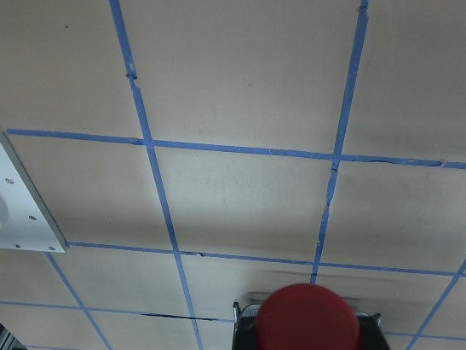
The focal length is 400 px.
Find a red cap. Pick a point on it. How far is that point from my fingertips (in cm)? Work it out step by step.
Where the fingertips would meet: pixel (305, 339), depth ≈ 16.0 cm
Red cap: pixel (307, 328), depth ≈ 13.6 cm
Forward = object depth - fingertip depth = 13.6 - 16.0 = -2.4 cm
Right of the fingertips ≈ -0.1 cm
Down from the fingertips ≈ -1.3 cm
Total distance = √(forward² + right² + down²) = √((-2.4)² + (-0.1)² + (-1.3)²) = 2.7 cm
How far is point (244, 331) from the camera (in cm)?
14.3
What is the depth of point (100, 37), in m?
0.406
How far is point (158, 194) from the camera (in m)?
0.572
